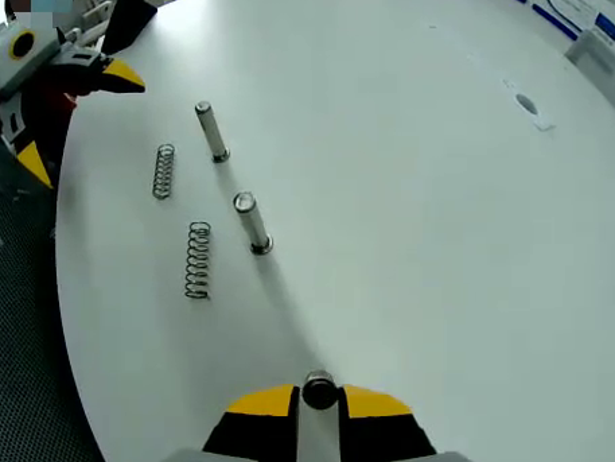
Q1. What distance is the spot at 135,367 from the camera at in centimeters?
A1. 16 cm

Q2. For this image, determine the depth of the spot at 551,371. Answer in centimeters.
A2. 15 cm

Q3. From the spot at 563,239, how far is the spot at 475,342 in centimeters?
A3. 16 cm

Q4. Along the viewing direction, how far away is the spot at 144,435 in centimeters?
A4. 14 cm

